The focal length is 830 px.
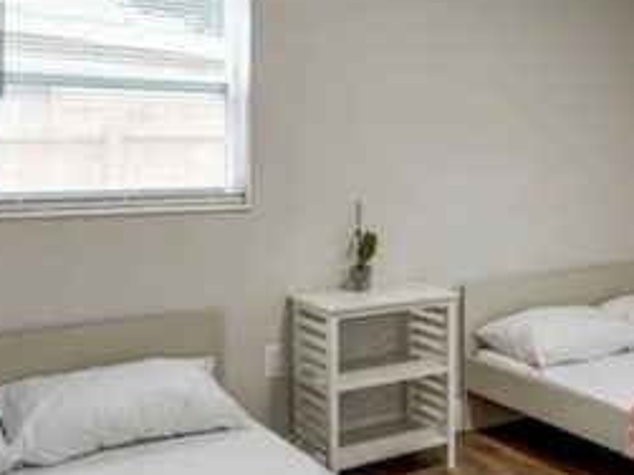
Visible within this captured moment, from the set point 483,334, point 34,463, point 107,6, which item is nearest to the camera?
point 34,463

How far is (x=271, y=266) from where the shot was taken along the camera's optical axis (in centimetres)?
339

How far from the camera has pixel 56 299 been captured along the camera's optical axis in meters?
3.04

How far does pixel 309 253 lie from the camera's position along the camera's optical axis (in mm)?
3452

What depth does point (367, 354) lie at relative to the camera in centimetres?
360

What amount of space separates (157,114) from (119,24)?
13.9 inches

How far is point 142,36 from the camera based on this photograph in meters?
3.16

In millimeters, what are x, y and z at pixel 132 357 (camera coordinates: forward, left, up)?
(3105, 629, -414)

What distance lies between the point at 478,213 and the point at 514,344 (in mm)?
637

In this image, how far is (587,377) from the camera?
330 cm

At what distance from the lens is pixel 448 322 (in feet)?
11.1

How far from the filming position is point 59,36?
3.02 m

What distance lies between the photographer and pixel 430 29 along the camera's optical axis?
11.9ft

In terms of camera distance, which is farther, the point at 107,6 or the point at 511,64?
the point at 511,64

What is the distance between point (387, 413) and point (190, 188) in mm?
1306

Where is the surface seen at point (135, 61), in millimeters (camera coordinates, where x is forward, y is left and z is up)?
(3152, 651, 651)

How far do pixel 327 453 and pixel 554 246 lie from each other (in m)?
1.60

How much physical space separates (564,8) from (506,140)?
778 mm

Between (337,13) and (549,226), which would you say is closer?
(337,13)

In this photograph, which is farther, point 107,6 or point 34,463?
point 107,6

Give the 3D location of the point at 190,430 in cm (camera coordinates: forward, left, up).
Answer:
(276, 38, -60)

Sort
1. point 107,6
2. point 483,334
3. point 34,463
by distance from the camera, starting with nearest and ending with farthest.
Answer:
point 34,463
point 107,6
point 483,334

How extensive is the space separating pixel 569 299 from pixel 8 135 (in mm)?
2590
